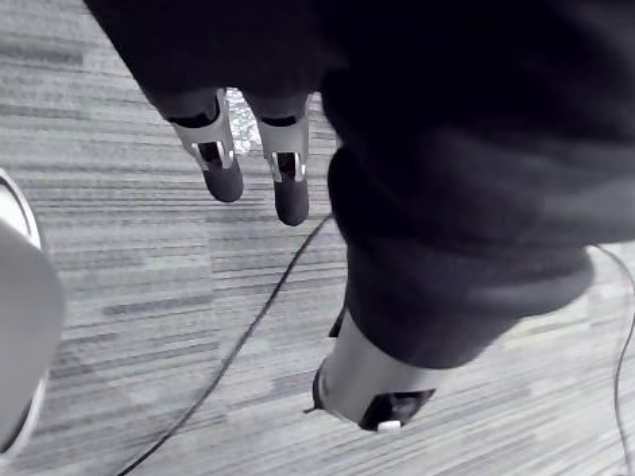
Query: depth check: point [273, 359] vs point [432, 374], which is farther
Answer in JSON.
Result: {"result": "point [273, 359]"}
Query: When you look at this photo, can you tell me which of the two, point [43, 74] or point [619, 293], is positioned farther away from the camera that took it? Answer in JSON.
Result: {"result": "point [619, 293]"}
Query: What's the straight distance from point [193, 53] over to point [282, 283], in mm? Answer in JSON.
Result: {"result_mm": 582}
